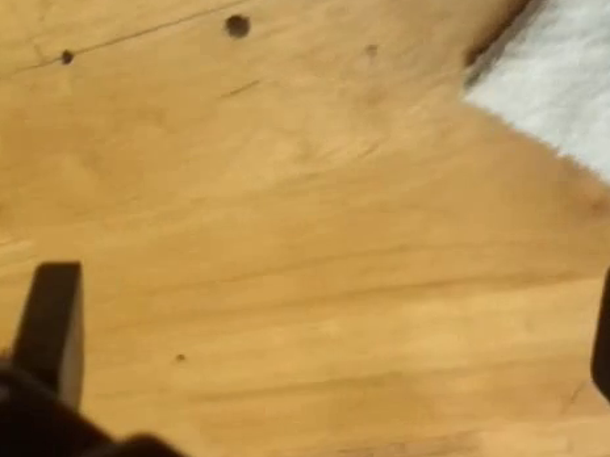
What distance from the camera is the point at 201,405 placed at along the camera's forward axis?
0.497 meters

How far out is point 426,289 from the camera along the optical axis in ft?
1.394

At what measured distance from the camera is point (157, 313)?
0.458 metres

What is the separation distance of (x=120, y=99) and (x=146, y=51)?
26mm

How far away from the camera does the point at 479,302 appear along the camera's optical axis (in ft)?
1.399

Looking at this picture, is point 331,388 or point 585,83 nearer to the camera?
point 585,83

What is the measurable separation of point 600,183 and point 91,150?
20.0 centimetres

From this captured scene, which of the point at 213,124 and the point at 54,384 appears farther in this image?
the point at 213,124

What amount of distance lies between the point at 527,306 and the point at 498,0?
0.143 m

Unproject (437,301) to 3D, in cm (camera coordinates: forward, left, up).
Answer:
(42.9, -5.5, -3.1)

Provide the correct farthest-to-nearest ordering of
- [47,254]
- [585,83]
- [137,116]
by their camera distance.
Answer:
[47,254] > [137,116] > [585,83]

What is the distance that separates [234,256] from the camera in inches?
16.84

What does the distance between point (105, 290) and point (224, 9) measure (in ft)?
0.542

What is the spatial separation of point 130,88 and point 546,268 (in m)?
0.182

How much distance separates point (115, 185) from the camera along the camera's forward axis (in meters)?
0.411

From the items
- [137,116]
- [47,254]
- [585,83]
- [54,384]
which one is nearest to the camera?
[54,384]

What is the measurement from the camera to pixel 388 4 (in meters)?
0.341

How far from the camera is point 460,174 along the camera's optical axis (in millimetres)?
384

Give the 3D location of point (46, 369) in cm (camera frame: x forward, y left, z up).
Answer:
(12.3, 3.4, -1.8)

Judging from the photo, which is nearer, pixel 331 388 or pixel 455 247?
pixel 455 247

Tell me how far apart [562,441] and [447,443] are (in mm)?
51

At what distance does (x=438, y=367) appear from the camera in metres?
0.454

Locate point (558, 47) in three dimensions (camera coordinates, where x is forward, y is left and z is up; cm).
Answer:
(33.4, -8.3, 6.1)
